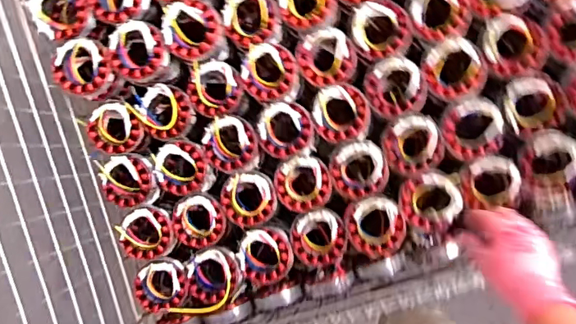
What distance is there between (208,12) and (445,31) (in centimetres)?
35.8

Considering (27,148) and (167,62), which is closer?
(27,148)

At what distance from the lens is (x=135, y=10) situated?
0.754 m

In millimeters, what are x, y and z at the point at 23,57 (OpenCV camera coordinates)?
(-371, -146, 692)

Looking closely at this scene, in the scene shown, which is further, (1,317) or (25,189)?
(25,189)

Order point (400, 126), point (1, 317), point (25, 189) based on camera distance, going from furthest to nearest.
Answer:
point (400, 126) > point (25, 189) > point (1, 317)

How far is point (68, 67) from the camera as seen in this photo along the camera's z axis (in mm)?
764

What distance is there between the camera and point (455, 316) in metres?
1.282

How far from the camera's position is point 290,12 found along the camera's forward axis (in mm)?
782

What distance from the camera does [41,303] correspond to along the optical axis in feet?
1.881

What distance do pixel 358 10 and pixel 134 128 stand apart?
39.3 cm

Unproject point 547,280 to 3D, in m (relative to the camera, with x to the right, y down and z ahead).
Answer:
(0.269, 0.123, 0.522)

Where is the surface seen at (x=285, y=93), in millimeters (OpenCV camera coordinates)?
(-4, -107, 790)

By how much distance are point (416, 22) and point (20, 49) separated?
0.569 metres

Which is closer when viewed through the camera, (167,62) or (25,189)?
(25,189)

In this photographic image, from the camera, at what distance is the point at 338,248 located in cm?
78.0

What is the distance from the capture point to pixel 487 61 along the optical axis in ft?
2.455

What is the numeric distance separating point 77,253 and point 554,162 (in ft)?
2.380

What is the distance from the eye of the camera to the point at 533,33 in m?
0.744

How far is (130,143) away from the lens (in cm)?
80.1

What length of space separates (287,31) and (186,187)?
30.2 centimetres

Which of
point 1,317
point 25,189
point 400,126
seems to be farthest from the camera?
point 400,126

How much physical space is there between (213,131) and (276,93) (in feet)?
0.378
